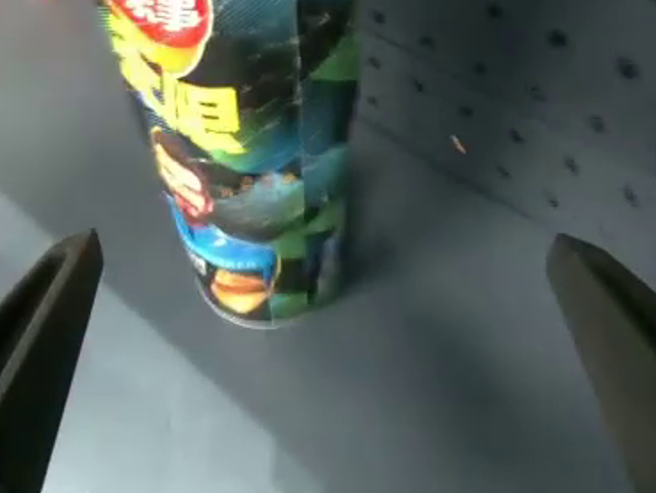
Estimate how far the point at 546,376 lies from the standing can at 253,145 in the physical scene.
[a] 258 millimeters
[b] 176 millimeters
[c] 120 millimeters
Answer: b
So how far away from us is the standing can at 253,145 in this picture?
[a] 518 millimeters
[b] 164 millimeters
[c] 241 millimeters
[d] 353 millimeters
Answer: b
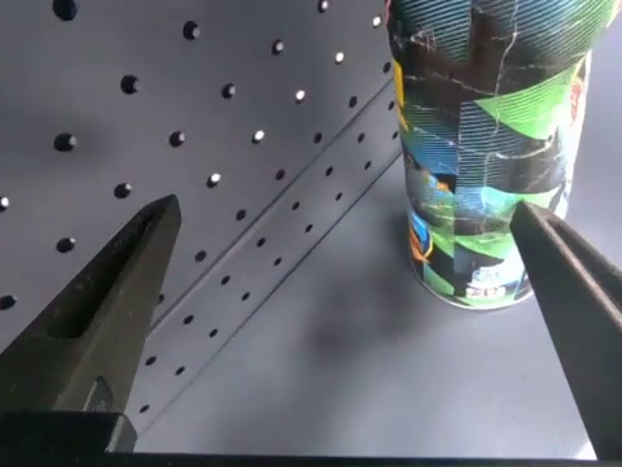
Estimate how far the point at 171,182 lies from the back can at 486,155 in the physical scene.
[a] 50 millimeters
[b] 106 millimeters
Answer: b
So how far away from us is the back can at 486,155 in this picture?
[a] 134 millimeters
[b] 86 millimeters
[c] 209 millimeters
Answer: a
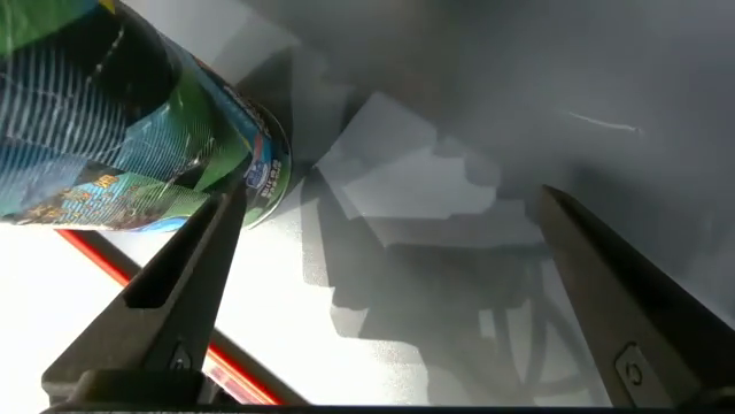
Estimate how far the can at 126,137 lies from the point at 194,181 in the physical scene.
[a] 31 millimeters
[b] 15 millimeters
Answer: a
So how far away from us is the can at 126,137 in this picture?
[a] 90 millimeters
[b] 174 millimeters
Answer: a
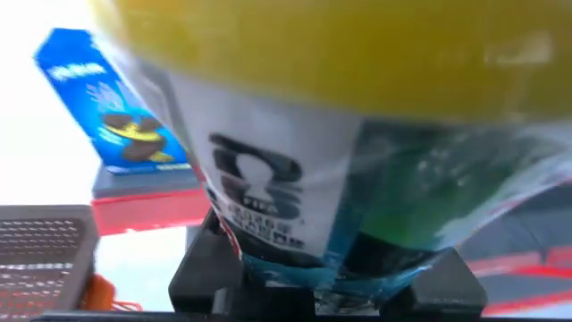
Estimate how far the point at 151,199 lies from the point at 71,45 in the physical scene.
[a] 152 millimeters
[b] 309 millimeters
Answer: a
So how far away from us is the point at 120,154 in this picture?
[a] 105 millimeters
[b] 174 millimeters
[c] 64 millimeters
[d] 287 millimeters
Answer: d
